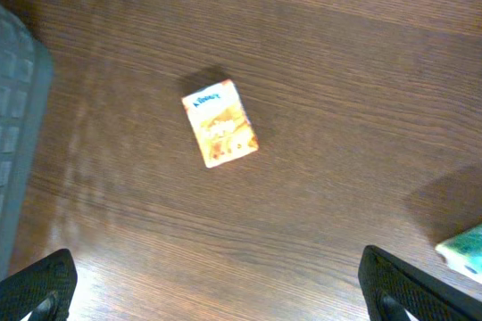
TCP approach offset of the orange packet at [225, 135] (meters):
0.193
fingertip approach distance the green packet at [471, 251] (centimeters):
11.8
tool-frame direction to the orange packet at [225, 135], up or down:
down
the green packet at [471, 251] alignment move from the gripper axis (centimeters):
right by 21.8, down by 10.6
